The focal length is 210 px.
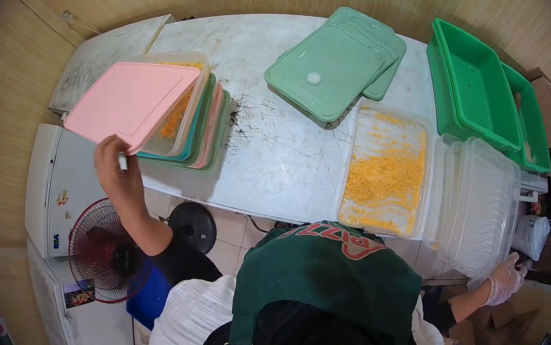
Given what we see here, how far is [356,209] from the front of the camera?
18.45 inches

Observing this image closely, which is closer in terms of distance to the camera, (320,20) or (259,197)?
(259,197)

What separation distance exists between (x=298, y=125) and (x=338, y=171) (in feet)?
0.488

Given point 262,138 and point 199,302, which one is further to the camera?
point 262,138

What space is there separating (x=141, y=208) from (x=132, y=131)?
0.114m

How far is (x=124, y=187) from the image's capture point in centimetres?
22.4

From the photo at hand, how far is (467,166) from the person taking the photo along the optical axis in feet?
1.125

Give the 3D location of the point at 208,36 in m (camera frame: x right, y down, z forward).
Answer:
(-0.237, -0.473, 0.607)

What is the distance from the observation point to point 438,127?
0.461 metres

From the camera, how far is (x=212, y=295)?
0.655 ft

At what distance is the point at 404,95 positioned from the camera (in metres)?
0.494

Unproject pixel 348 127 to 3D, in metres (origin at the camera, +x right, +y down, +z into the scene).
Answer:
(0.183, -0.112, 0.501)

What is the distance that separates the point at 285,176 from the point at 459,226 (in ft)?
1.388

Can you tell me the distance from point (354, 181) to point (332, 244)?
9.83 inches

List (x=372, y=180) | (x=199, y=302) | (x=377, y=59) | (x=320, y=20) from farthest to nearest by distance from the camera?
(x=320, y=20), (x=377, y=59), (x=372, y=180), (x=199, y=302)

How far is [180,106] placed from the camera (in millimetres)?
368

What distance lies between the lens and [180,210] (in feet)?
4.568

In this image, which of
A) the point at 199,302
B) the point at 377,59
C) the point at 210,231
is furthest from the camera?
the point at 210,231

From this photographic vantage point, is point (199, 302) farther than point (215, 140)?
No

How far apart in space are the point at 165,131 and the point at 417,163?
585mm

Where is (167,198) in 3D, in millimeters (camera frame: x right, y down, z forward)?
(-821, 199, 1460)

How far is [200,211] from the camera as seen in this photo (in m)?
1.377

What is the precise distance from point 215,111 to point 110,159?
0.945 feet
